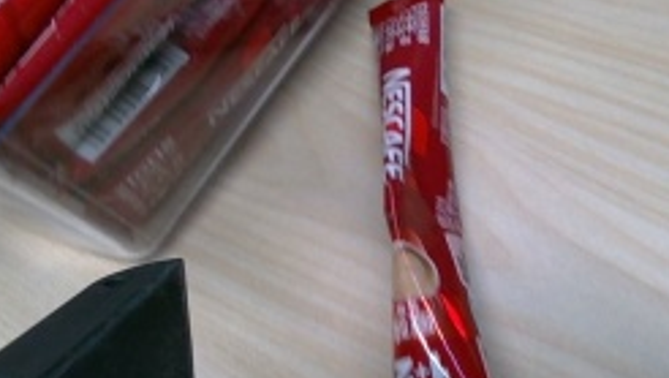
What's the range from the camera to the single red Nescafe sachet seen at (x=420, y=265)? Somewhere near 13.3 centimetres.
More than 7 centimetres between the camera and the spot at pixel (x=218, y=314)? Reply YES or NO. YES
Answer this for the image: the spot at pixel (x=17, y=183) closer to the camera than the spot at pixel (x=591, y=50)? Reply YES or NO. YES
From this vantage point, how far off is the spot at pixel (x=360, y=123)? It's 17.6 centimetres away.
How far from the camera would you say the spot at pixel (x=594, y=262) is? I'd say 14.3 centimetres.
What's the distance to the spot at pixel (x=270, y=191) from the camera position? Roughly 16.8 centimetres.
